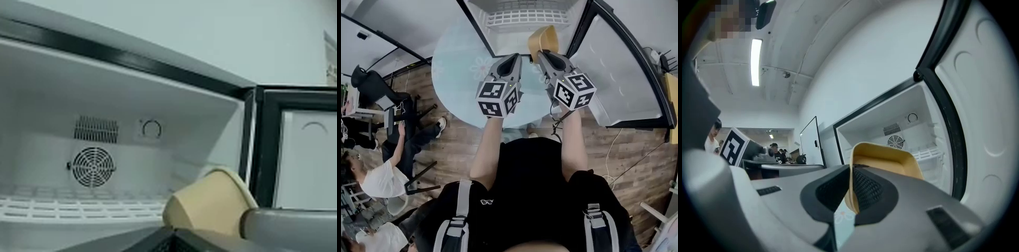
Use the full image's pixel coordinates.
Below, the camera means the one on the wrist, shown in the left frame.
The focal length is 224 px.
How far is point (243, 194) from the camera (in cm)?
14.6
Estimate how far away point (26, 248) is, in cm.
34.9
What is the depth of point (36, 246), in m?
0.361
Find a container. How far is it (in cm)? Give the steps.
Position in the image: (209, 209)
Edges: (173, 194), (256, 207)
Size in the image = sqrt((256 - 173)^2 + (207 - 194)^2) = 84 px
Physical size: about 5.7 cm
Depth = focal length * physical size / size in the image = 224 * 5.7 / 84 = 15.2 cm
